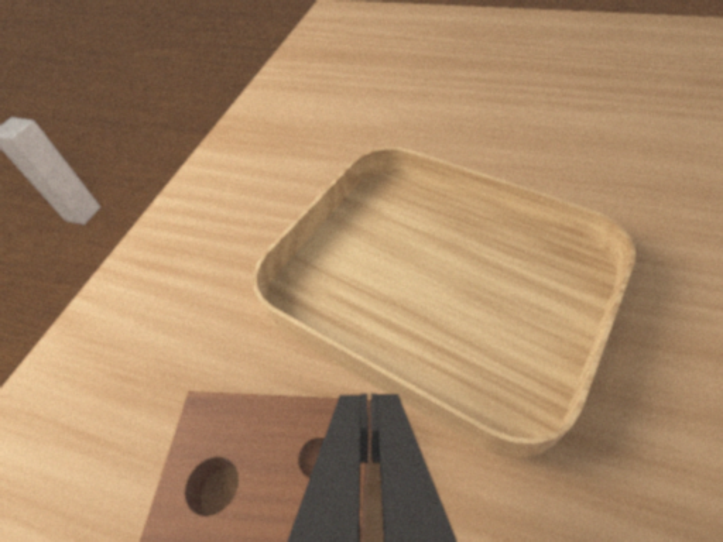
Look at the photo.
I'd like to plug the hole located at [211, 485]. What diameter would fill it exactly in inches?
0.9
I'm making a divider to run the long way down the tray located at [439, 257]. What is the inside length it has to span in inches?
6.7
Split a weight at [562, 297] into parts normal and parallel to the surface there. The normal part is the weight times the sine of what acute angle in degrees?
90
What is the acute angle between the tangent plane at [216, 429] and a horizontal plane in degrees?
0
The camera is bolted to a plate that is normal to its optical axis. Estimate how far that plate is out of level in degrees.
37
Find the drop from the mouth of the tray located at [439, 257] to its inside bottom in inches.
0.8
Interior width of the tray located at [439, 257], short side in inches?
5.6
